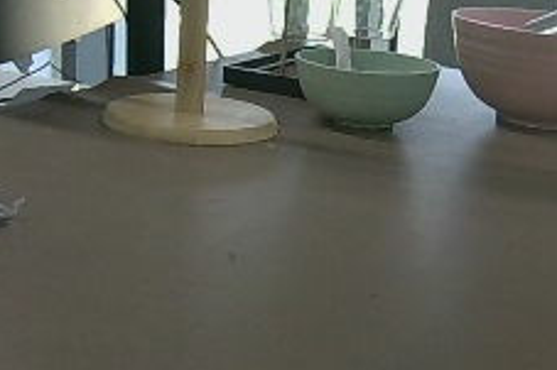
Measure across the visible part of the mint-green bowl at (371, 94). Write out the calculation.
Actual size ~ 11.7 cm
Edge pixels: (300, 84), (430, 94)
Apparent size = sqrt((430 - 300)**2 + (94 - 84)**2) = 130 px
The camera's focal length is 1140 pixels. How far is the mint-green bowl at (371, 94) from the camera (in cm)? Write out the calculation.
Distance from the camera = focal length * actual size / apparent size = 1140 * 11.7 / 130 = 102.6 cm
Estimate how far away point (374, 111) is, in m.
1.010
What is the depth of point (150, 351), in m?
0.532
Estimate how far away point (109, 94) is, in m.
1.078
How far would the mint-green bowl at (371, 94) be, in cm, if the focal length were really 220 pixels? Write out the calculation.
Distance from the camera = focal length * actual size / apparent size = 220 * 11.7 / 130 = 19.8 cm
